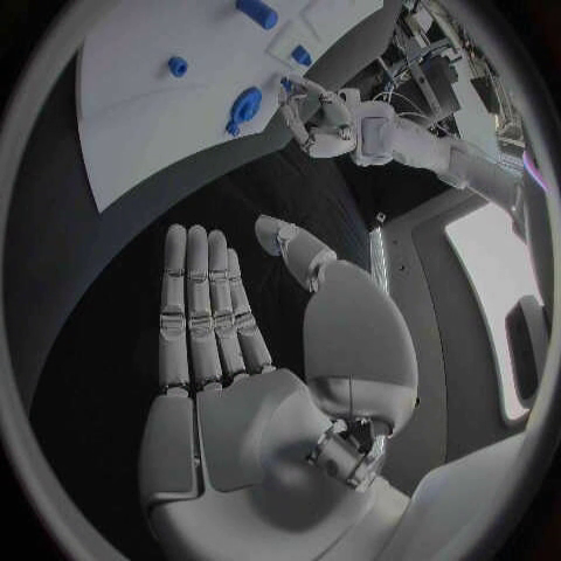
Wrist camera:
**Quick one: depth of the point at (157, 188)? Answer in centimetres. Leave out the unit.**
21.7

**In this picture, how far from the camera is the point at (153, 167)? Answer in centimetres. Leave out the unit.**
16.4

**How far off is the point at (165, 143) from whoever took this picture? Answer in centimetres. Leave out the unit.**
14.7

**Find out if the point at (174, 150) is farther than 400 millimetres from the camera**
No

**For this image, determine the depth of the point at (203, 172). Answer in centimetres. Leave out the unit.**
32.5

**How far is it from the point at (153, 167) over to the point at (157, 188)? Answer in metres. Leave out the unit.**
0.066

